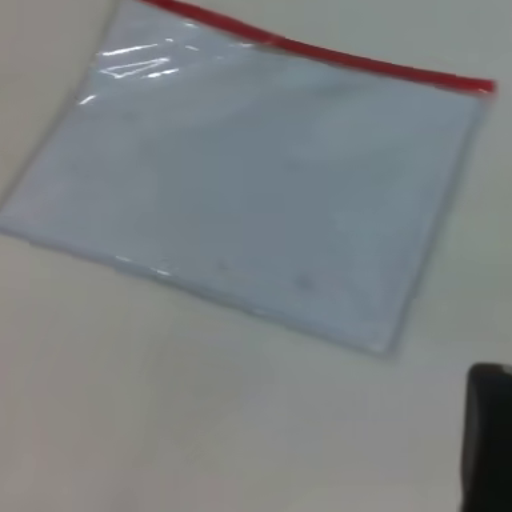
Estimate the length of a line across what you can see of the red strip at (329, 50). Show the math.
True size ≈ 30.7 cm
Edge pixels: (140, 1), (491, 93)
Size in the image = √((491 − 140)² + (93 − 1)²) = 363 px
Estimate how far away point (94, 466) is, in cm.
48.4
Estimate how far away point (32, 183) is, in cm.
60.3
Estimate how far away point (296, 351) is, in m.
0.51
